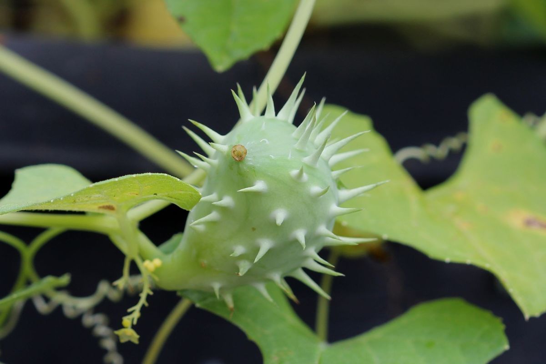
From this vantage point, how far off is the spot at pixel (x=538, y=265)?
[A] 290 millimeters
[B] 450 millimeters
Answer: A
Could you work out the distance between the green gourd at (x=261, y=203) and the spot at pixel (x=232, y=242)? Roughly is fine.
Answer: 15 millimeters
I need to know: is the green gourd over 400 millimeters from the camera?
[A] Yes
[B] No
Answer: B
